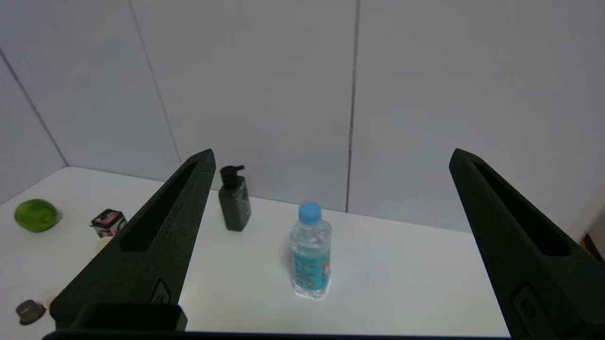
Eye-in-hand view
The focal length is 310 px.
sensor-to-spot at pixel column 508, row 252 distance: 9 cm
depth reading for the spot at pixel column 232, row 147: 66 cm
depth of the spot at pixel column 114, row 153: 78 cm
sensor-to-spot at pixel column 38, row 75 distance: 69 cm
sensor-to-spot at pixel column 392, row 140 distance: 54 cm
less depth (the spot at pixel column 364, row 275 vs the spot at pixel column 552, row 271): the spot at pixel column 552, row 271
